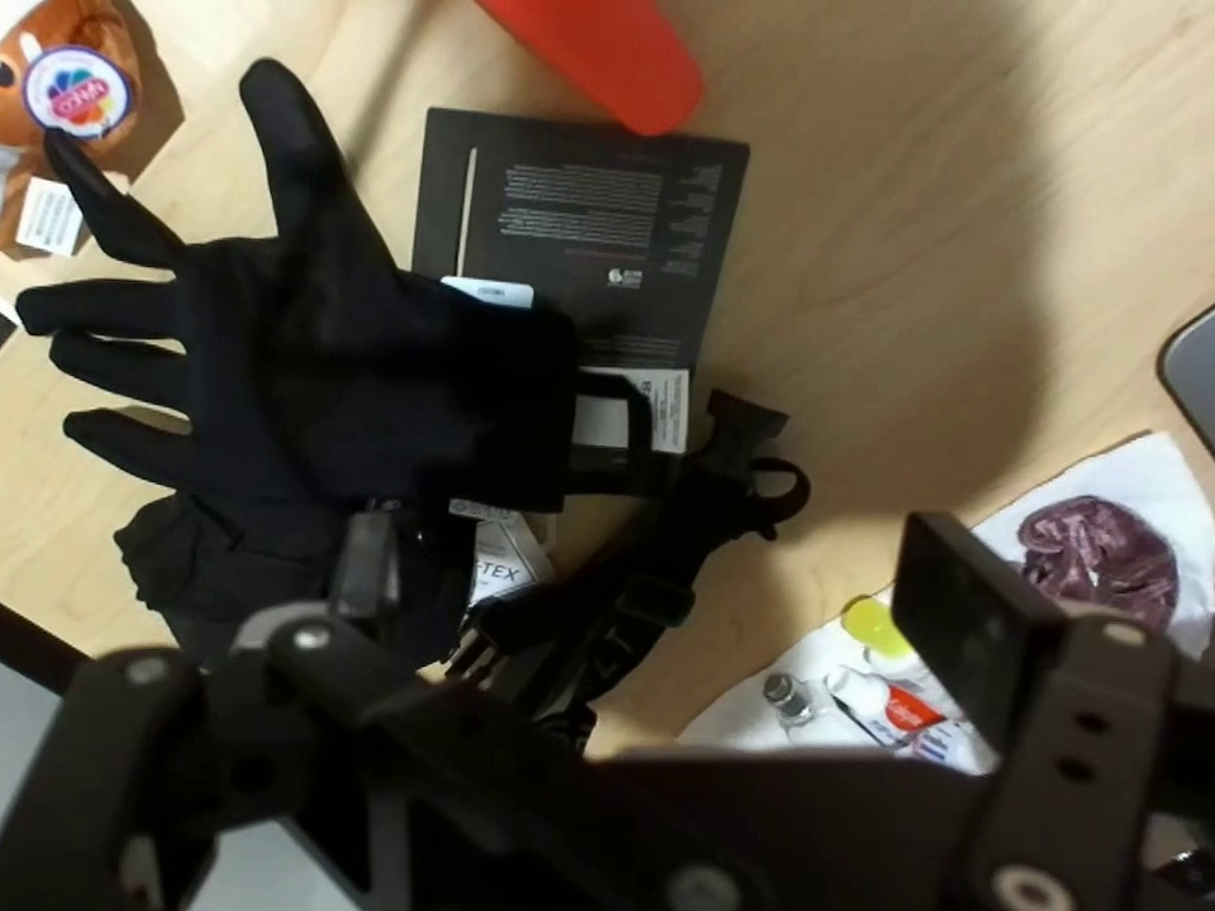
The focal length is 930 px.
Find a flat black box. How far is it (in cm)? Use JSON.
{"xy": [601, 203], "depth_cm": 36.3}
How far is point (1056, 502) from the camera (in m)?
0.44
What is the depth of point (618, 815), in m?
0.08
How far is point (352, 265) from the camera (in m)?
0.35
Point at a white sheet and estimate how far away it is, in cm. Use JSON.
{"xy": [1187, 515], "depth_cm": 43.4}
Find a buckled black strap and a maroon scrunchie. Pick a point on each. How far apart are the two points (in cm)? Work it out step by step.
Buckled black strap: at (633, 596), depth ≈ 42.8 cm
Maroon scrunchie: at (1101, 562), depth ≈ 43.6 cm
Difference across the image ≈ 22.2 cm
Depth difference = 43.6 − 42.8 = 0.8 cm
Total distance = √(difference across the image² + depth difference²) = √(22.2² + 0.8²) = 22.2 cm
